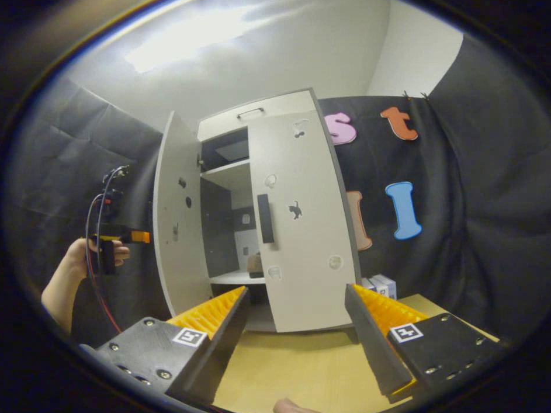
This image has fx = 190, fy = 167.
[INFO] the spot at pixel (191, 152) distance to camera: 638 mm
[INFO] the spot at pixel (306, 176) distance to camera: 560 mm
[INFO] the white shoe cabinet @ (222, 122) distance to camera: 726 mm
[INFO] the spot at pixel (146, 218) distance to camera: 1007 mm
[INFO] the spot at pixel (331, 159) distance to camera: 546 mm
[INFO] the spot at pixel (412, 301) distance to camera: 620 mm
